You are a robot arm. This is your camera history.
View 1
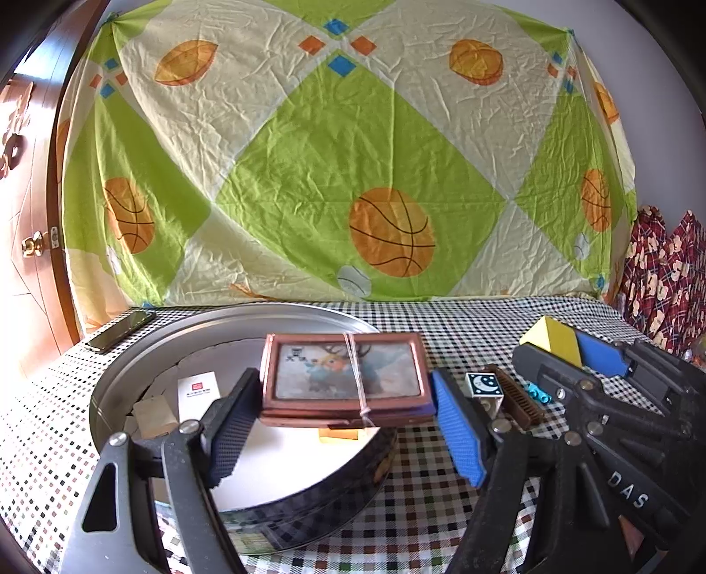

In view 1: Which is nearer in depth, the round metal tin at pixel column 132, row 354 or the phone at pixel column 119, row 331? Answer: The round metal tin
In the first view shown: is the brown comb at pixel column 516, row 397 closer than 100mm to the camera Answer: Nope
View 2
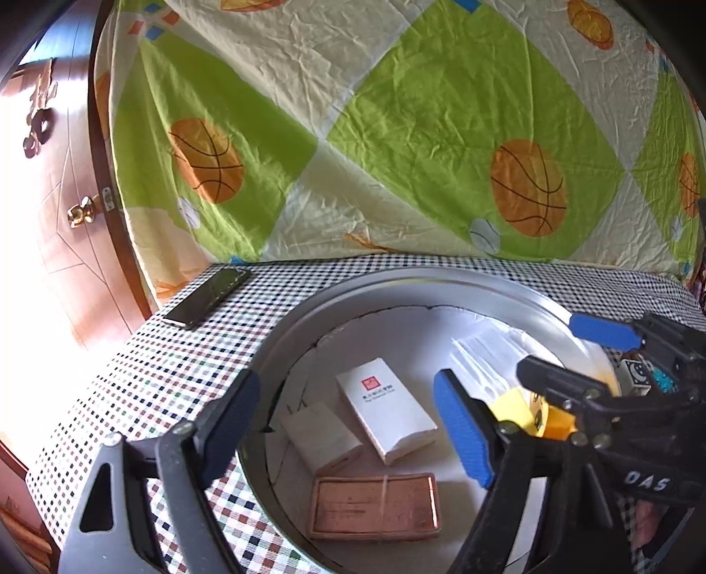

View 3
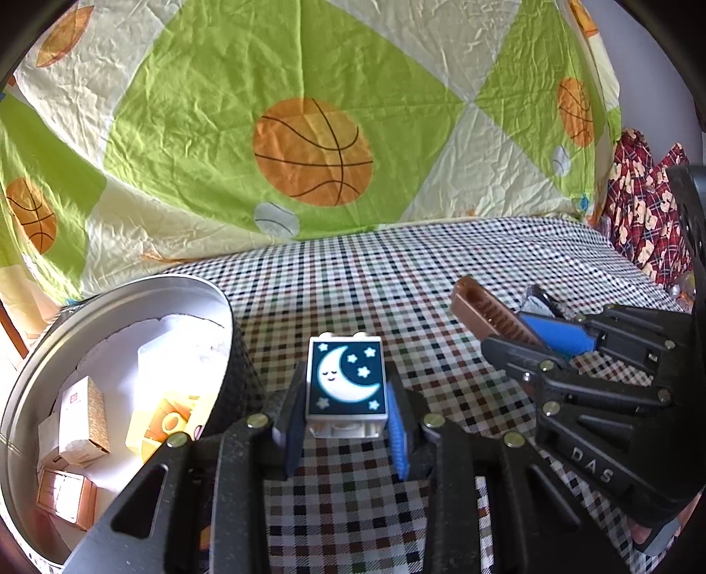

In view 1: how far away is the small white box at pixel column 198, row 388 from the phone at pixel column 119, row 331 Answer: 302mm
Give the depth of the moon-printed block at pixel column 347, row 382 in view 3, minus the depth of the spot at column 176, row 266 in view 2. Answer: -393mm
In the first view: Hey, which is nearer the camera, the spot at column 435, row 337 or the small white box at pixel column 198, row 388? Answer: The small white box at pixel column 198, row 388
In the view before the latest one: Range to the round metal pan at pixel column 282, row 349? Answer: 208mm
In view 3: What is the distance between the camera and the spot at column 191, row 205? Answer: 316mm
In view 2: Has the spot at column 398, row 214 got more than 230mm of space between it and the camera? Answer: Yep
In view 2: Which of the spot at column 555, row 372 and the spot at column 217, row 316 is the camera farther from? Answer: The spot at column 217, row 316
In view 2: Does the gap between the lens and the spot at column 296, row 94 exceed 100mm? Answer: Yep
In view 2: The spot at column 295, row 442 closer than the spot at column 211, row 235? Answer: Yep
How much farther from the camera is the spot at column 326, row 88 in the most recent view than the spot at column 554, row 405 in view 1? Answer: 44mm
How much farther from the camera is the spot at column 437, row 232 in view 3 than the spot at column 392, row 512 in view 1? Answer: 259mm
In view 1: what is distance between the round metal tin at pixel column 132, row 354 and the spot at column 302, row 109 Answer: 419mm
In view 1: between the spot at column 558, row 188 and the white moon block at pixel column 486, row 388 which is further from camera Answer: The spot at column 558, row 188
